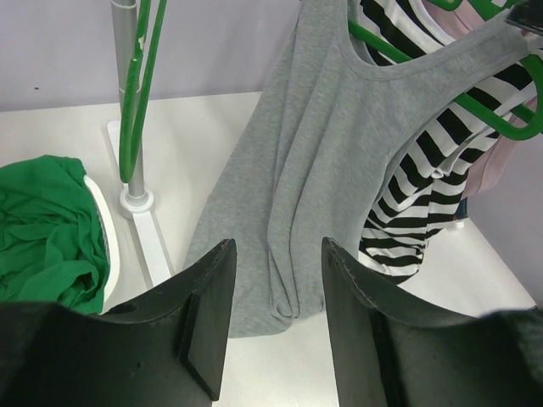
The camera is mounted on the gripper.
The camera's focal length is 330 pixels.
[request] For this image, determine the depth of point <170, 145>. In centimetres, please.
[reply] 67.2 cm
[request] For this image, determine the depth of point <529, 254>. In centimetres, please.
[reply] 72.4 cm
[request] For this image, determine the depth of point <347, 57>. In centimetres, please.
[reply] 38.7 cm
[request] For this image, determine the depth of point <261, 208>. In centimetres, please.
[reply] 55.4 cm
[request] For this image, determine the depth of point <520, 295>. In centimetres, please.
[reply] 69.5 cm
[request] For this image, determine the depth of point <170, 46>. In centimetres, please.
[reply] 65.3 cm
